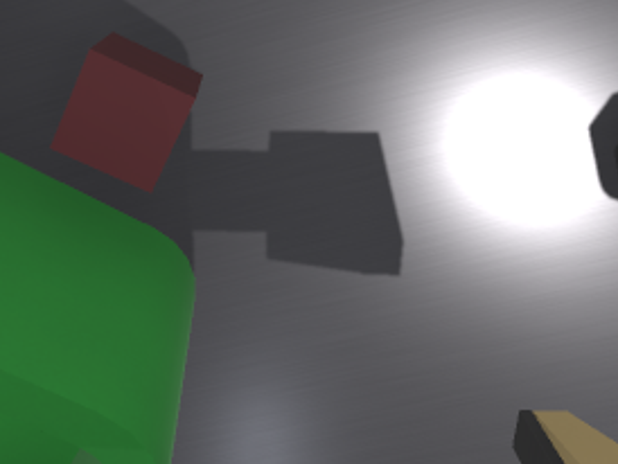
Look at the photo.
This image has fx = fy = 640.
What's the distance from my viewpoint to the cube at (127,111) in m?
The estimated depth of the cube at (127,111) from the camera is 0.110 m.
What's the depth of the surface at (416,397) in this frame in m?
The distance between the lens and the surface at (416,397) is 0.168 m.
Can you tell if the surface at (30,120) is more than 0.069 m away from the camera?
Yes
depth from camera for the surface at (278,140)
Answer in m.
From the lens, the surface at (278,140) is about 0.136 m away.
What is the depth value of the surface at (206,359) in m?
Along the camera's viewing axis, the surface at (206,359) is 0.158 m out.
